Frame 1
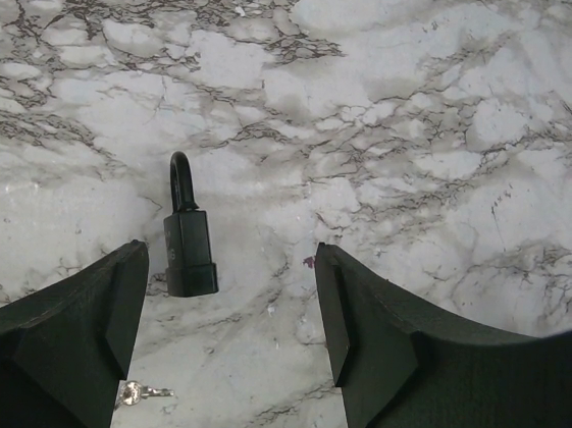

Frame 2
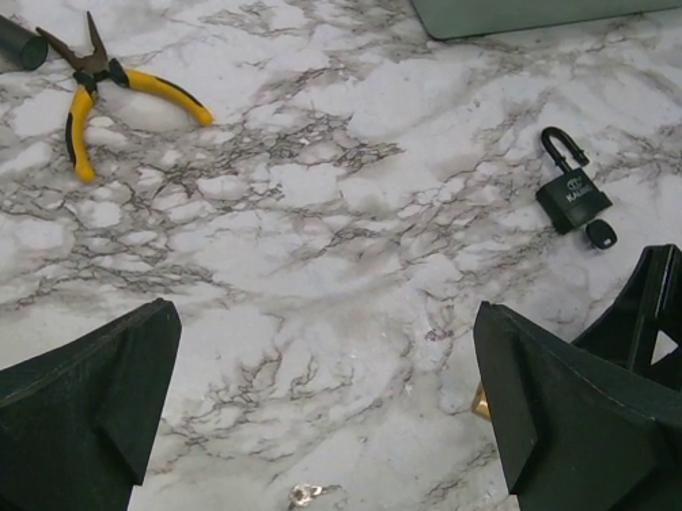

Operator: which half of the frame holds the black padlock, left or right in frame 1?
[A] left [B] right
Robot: [A] left
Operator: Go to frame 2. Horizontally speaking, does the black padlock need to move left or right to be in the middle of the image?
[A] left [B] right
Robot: [A] left
